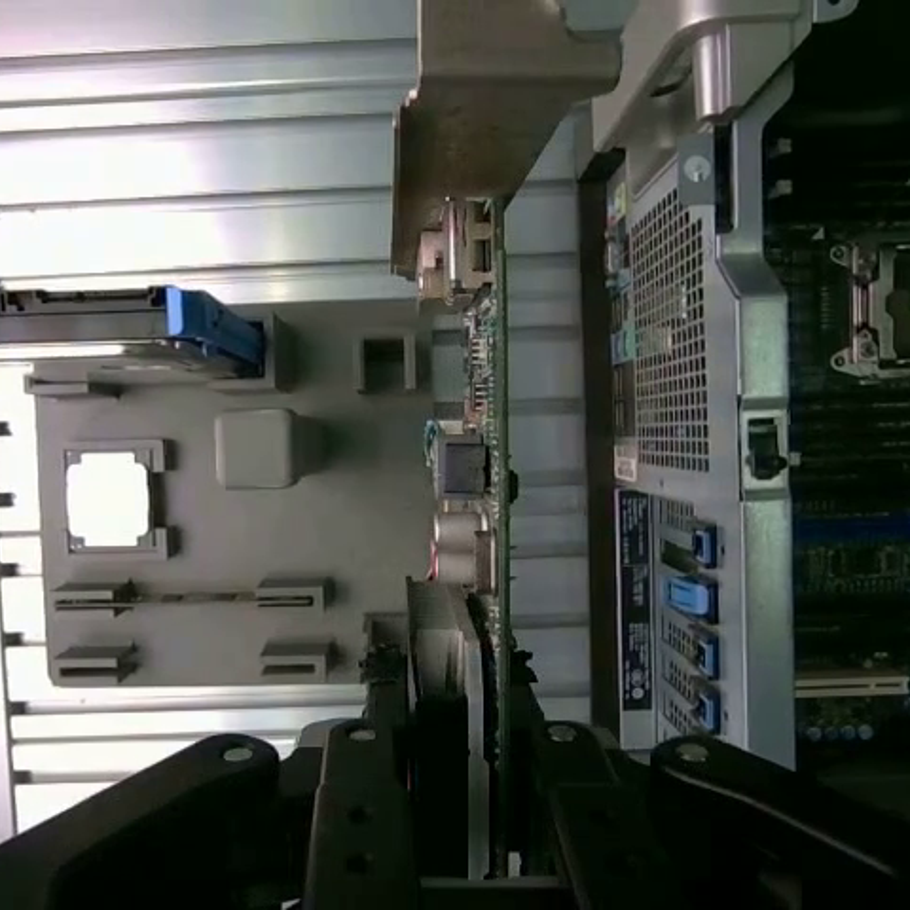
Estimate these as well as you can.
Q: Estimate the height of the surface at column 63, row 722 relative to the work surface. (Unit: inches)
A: 0.0
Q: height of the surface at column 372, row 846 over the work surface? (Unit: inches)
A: 12.9
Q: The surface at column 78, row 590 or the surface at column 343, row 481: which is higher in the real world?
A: surface at column 78, row 590
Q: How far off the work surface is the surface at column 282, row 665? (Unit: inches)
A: 0.6
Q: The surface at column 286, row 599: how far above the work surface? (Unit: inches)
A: 0.9
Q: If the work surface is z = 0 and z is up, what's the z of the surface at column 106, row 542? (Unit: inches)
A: 0.8
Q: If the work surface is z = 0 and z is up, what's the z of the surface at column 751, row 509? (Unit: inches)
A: 6.1
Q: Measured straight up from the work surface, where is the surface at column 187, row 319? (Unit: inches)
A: 6.2
